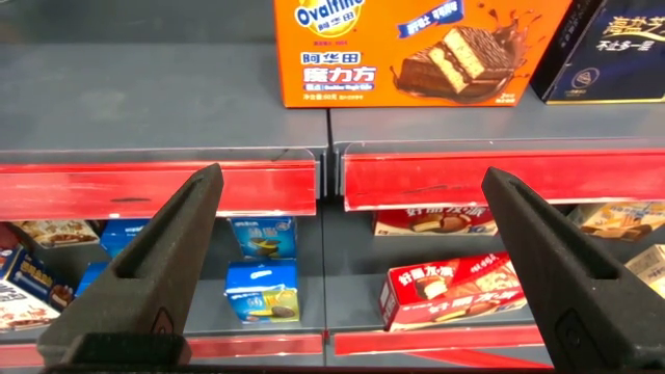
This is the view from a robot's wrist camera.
Please tell me the depth of the red snack box at (457, 293) as seen from the camera. [centimeters] Leave out the unit.
Answer:
46.8
Is distance camera to pixel (307, 296) smaller than 40 centimetres? Write 1 for yes and 0 for no.
Answer:
0
Please tell me the depth of pixel (328, 29) as seen from the camera. [centimeters] Leave out the unit.
Answer:
20.8
Need depth of pixel (50, 59) from the camera. [centimeters] Leave out the unit.
Answer:
29.4
Seen from the camera, which is farther off, pixel (232, 47) or pixel (663, 142)?
Answer:
pixel (232, 47)
Is the distance from the camera to pixel (448, 188) greater than the distance to pixel (300, 290)? Write 1 for yes and 0 for no.
Answer:
0
Checking: how far is pixel (300, 290) from the red snack box at (457, 293)? [centimeters] Leave out the unit.
Answer:
24.8
